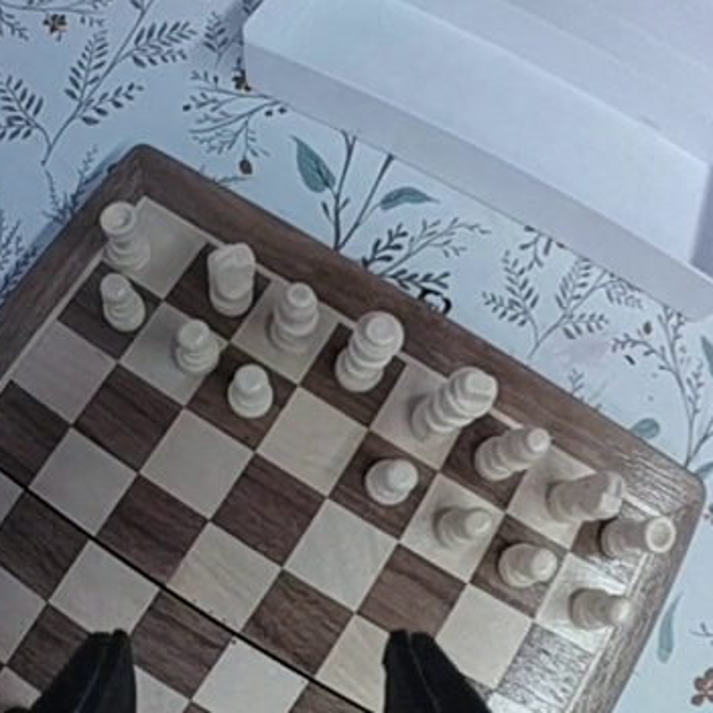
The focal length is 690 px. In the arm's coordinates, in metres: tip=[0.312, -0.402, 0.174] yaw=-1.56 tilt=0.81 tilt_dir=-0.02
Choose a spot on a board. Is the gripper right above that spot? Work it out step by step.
Board: pixel (82, 490)
Going straight down, the gripper lands at: (247, 609)
Offset right in the image ≈ -0.060 m
Offset up in the image ≈ 0.042 m
Image right, in the arm's axes = (cos(yaw), sin(yaw)) = (cos(-1.56), sin(-1.56)) = (0.011, -1.000)
Image up, in the arm's axes = (-sin(yaw), cos(yaw)) = (1.000, 0.011)
Move = offset right × image right + offset up × image up = -0.060 × (0.011, -1.000) + 0.042 × (1.000, 0.011) = (0.041, 0.060) m
Target = tip + move = (0.312, -0.402) + (0.041, 0.060) = (0.353, -0.342) m
Length of the move = √(0.041² + 0.060²) = 0.073 m
Lined up (within 0.02 m)? 0.073 ≥ 0.02, so no
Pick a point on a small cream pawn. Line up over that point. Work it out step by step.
Small cream pawn: pixel (122, 303)
Going straight down, the gripper lands at: (247, 609)
Offset right in the image ≈ -0.045 m
Offset up in the image ≈ 0.104 m
Image right, in the arm's axes = (cos(yaw), sin(yaw)) = (cos(-1.56), sin(-1.56)) = (0.011, -1.000)
Image up, in the arm's axes = (-sin(yaw), cos(yaw)) = (1.000, 0.011)
Move = offset right × image right + offset up × image up = -0.045 × (0.011, -1.000) + 0.104 × (1.000, 0.011) = (0.104, 0.046) m
Target = tip + move = (0.312, -0.402) + (0.104, 0.046) = (0.416, -0.356) m
Length of the move = √(0.104² + 0.046²) = 0.114 m
Lined up to begin with (within 0.02 m)? 0.114 ≥ 0.02, so no
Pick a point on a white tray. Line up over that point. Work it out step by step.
White tray: pixel (586, 90)
Going straight down, the gripper lands at: (247, 609)
Offset right in the image ≈ 0.183 m
Offset up in the image ≈ 0.248 m
Image right, in the arm's axes = (cos(yaw), sin(yaw)) = (cos(-1.56), sin(-1.56)) = (0.011, -1.000)
Image up, in the arm's axes = (-sin(yaw), cos(yaw)) = (1.000, 0.011)
Move = offset right × image right + offset up × image up = 0.183 × (0.011, -1.000) + 0.248 × (1.000, 0.011) = (0.250, -0.180) m
Target = tip + move = (0.312, -0.402) + (0.250, -0.180) = (0.562, -0.582) m
Length of the move = √(0.250² + (-0.180)²) = 0.308 m
Lined up to begin with (within 0.02 m)? 0.308 ≥ 0.02, so no
